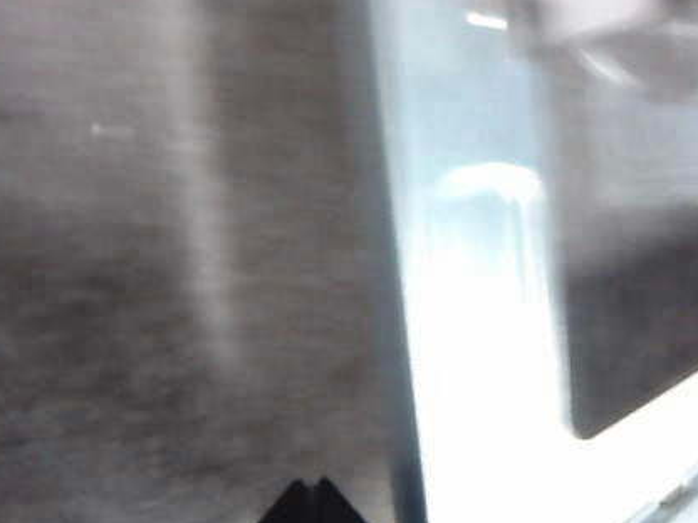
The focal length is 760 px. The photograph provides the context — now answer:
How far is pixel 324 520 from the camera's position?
0.333ft

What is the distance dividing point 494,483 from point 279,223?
54 mm

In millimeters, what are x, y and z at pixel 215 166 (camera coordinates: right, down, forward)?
(-21, -15, 119)

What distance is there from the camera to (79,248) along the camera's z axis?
4.10 inches

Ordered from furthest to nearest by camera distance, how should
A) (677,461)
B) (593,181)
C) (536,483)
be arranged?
1. (593,181)
2. (677,461)
3. (536,483)

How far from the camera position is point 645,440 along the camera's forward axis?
14.2 cm

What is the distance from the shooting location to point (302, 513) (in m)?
0.105

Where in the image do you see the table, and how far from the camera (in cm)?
(17, 336), 9.8 cm

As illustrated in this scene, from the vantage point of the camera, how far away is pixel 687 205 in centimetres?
23.1

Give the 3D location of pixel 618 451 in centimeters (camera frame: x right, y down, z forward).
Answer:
(4.8, 3.4, 13.7)

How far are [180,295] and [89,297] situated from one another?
0.048 feet

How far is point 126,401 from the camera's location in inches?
4.29

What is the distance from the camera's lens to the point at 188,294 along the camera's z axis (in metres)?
0.116

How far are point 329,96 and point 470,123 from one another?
0.081 feet

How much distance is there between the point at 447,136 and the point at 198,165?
0.041 metres

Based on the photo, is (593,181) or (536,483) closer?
(536,483)

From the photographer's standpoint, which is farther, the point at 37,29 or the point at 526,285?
the point at 526,285

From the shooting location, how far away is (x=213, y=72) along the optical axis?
119 millimetres
